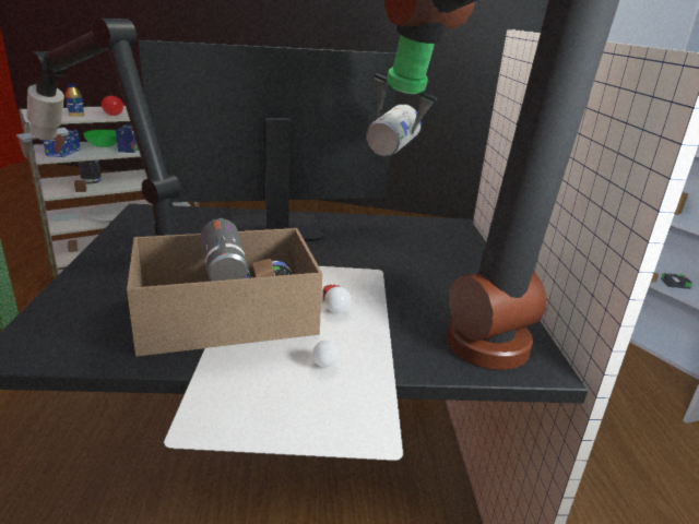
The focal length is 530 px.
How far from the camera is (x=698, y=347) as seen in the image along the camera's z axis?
81.82 inches

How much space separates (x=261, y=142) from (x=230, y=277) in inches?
18.51

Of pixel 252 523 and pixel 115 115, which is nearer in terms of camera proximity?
pixel 252 523

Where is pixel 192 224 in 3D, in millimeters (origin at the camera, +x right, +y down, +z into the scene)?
(-397, -96, 1338)

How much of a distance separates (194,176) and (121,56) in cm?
30.3

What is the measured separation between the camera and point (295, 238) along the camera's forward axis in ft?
3.407

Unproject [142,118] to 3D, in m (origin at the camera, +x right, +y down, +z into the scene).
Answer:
(-0.411, -0.285, 1.047)

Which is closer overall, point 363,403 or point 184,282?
point 363,403

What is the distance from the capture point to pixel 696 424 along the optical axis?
1727 mm

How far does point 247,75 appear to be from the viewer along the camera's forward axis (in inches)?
45.85

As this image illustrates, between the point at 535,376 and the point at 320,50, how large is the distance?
0.819 metres

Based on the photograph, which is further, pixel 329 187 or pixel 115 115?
pixel 115 115

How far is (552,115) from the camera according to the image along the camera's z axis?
2.273 feet

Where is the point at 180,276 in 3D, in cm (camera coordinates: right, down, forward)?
(-32.2, 2.8, 100.7)

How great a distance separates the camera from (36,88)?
47.05 inches

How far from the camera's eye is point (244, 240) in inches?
39.90

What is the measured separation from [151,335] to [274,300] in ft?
0.652

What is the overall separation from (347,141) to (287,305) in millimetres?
557

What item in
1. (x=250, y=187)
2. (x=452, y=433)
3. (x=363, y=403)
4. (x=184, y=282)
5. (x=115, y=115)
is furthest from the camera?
(x=115, y=115)

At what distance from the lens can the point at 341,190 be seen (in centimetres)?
133.6

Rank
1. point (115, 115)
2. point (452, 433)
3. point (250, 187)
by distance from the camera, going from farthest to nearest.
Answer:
point (115, 115) → point (452, 433) → point (250, 187)

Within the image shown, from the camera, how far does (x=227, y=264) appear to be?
862mm

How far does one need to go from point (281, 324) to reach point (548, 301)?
512 millimetres
